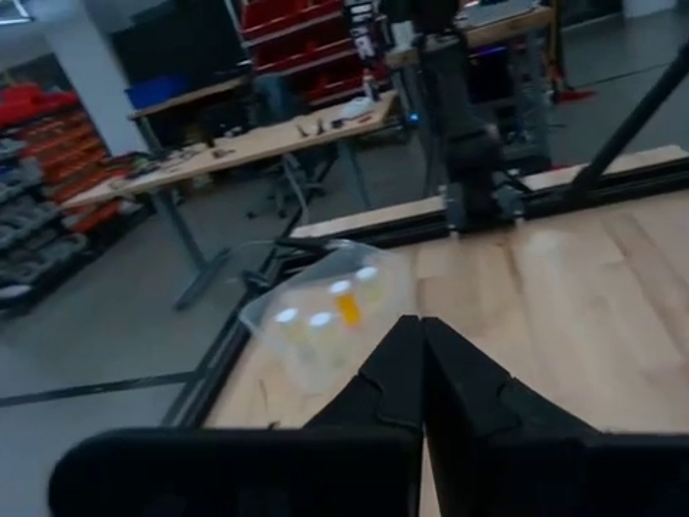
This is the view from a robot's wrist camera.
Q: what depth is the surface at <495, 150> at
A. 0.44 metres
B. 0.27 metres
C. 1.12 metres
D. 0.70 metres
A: D.
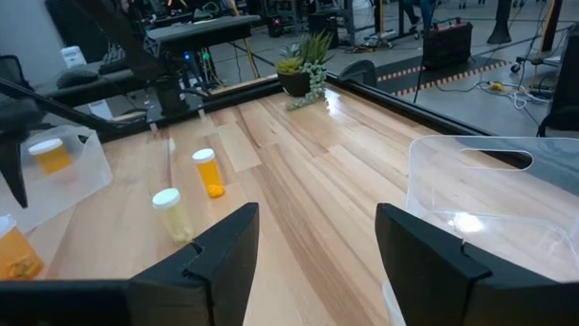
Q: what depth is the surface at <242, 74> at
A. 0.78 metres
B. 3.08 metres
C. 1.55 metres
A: B.
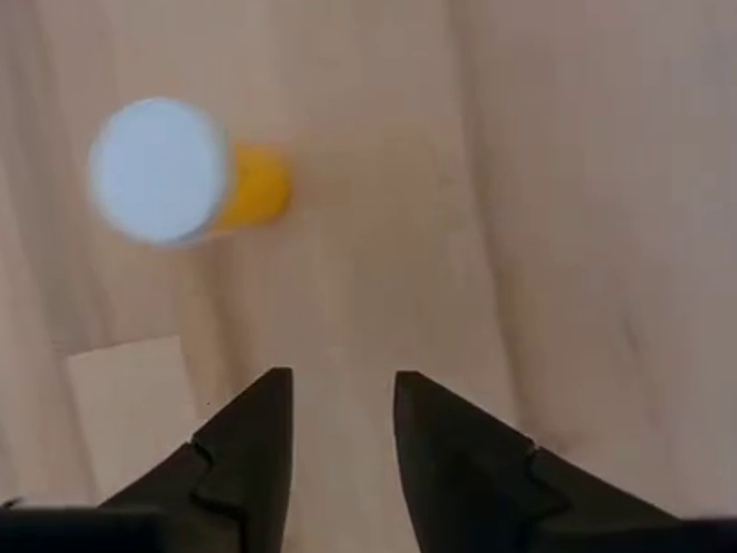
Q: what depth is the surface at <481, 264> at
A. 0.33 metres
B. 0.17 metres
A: B.
